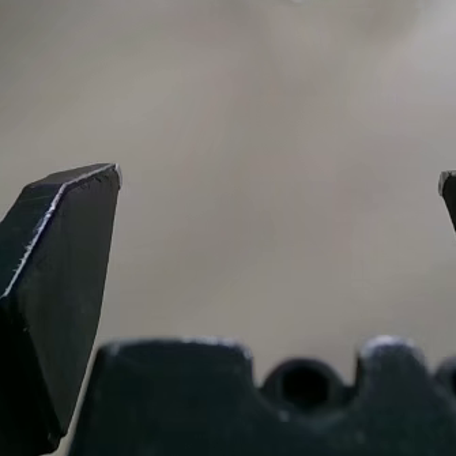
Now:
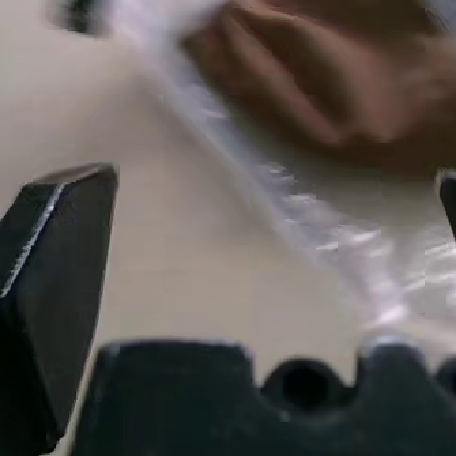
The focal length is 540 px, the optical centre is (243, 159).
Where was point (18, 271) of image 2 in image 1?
on the gripper
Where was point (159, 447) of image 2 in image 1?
on the gripper
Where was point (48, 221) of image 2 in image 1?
on the gripper
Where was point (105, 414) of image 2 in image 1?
on the gripper
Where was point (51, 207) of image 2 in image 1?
on the gripper
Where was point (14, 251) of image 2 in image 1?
on the gripper
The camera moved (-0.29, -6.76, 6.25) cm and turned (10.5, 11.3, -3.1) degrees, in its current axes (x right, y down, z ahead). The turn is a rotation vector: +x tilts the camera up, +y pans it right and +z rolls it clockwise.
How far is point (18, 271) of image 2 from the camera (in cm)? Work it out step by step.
In image 1: it moves with the camera, so can't triangulate
Depth ≈ 6.3 cm
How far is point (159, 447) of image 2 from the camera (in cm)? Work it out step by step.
In image 1: it moves with the camera, so can't triangulate
Depth ≈ 4.3 cm
